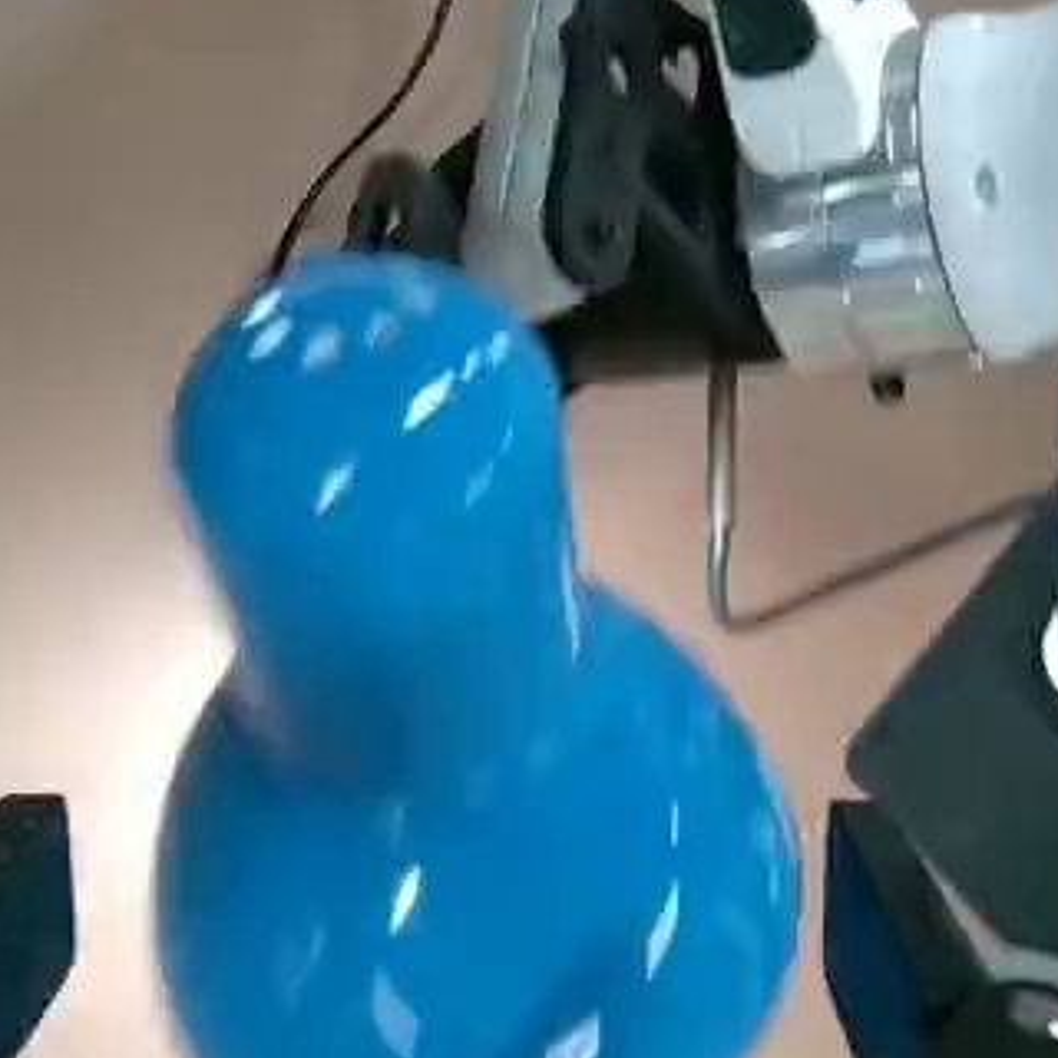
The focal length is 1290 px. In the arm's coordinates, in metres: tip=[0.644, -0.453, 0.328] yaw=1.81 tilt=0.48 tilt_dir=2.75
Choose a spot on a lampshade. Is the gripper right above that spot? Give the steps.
Lampshade: pixel (454, 752)
Spot straight below the gripper: (456, 816)
Gap right in the picture ≈ -0.002 m
Gap up in the picture ≈ 0.008 m
Picture right, in the arm's axes = (cos(yaw), sin(yaw)) = (cos(1.81), sin(1.81)) = (-0.237, 0.972)
Picture up, in the arm's axes = (-sin(yaw), cos(yaw)) = (-0.972, -0.237)
Move = gap right × picture right + gap up × picture up = -0.002 × (-0.237, 0.972) + 0.008 × (-0.972, -0.237) = (-0.007, -0.004) m
Target = tip + move = (0.644, -0.453) + (-0.007, -0.004) = (0.637, -0.457) m
Length of the move = √((-0.007)² + (-0.004)²) = 0.008 m
Lined up (within 0.02 m)? 0.008 < 0.02, so yes
